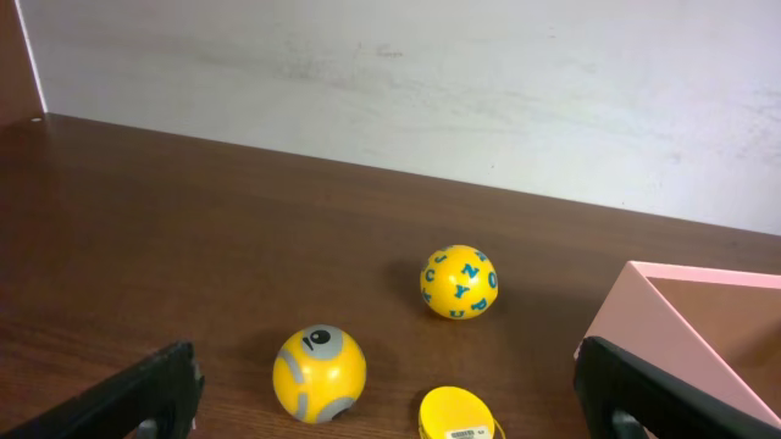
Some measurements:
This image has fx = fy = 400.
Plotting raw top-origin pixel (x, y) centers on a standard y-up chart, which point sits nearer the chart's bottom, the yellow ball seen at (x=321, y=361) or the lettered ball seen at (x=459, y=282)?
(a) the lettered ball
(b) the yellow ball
(a) the lettered ball
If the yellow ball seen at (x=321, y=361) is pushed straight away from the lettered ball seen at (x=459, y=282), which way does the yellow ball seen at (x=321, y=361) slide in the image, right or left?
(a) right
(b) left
(b) left
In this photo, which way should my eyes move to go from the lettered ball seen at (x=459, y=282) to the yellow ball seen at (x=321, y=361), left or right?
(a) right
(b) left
(b) left
